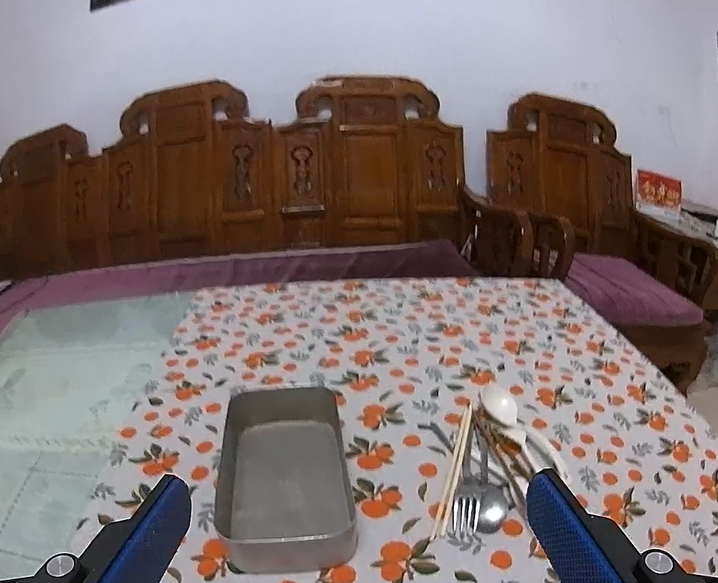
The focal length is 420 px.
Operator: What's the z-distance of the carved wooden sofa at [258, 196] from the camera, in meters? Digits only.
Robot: 1.488
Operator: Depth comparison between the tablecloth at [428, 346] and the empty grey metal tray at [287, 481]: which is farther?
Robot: tablecloth
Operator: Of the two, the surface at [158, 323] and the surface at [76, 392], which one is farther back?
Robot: surface at [158, 323]
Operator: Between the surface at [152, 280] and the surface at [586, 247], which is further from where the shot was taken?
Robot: surface at [586, 247]
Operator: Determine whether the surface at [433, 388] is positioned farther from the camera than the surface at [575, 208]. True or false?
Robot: false
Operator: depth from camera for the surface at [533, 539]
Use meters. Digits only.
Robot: 0.323
